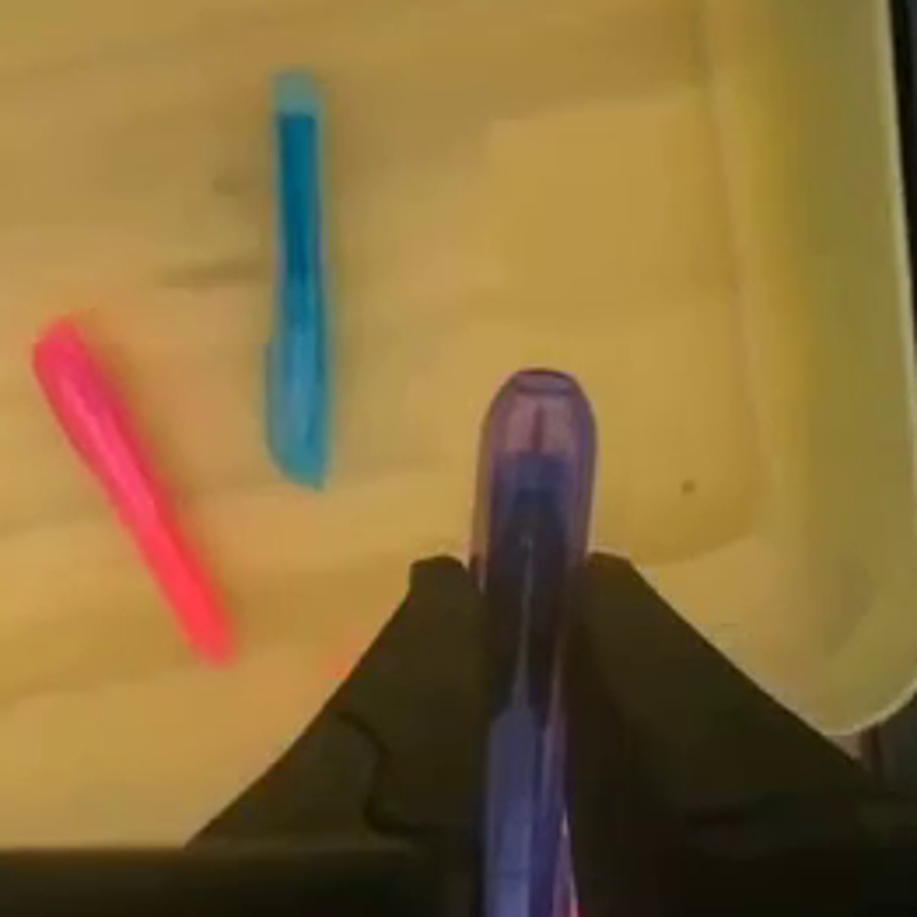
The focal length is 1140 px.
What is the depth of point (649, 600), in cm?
9.5
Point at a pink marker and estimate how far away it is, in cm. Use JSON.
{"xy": [127, 484], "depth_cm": 25.5}
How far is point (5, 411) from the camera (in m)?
0.259
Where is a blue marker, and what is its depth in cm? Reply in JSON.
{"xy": [299, 327], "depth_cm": 24.6}
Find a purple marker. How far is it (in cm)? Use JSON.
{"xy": [526, 537], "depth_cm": 10.1}
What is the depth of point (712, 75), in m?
0.242
